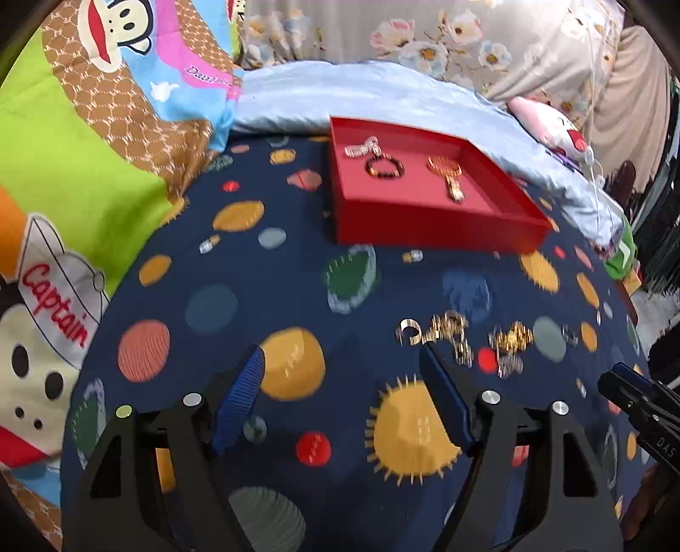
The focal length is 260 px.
Prompt: Looking at this photo, what's the depth of the surface at (174, 134), in cm?
Response: 26.6 centimeters.

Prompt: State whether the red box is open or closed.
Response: open

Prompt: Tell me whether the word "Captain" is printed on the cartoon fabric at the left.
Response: Yes, "Captain" is printed there in red letters.

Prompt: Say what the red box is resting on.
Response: a dark blue patterned bedspread

